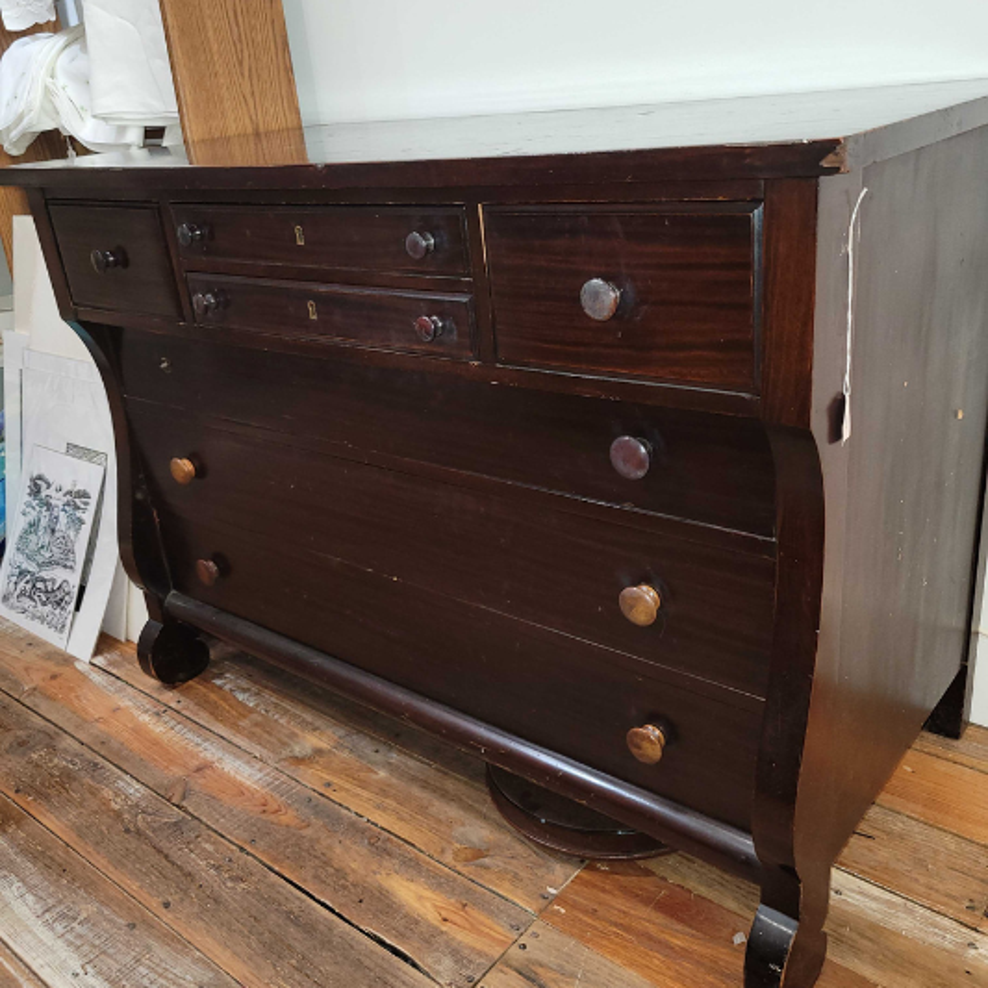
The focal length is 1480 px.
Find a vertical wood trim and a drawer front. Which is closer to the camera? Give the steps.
Vertical wood trim: pixel (788, 301), depth ≈ 155.9 cm
Drawer front: pixel (471, 427), depth ≈ 195.7 cm
Compare the depths: 155.9 < 195.7
Closer to the camera: vertical wood trim
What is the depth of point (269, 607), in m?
2.44
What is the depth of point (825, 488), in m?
1.67
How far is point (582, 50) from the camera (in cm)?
230.7
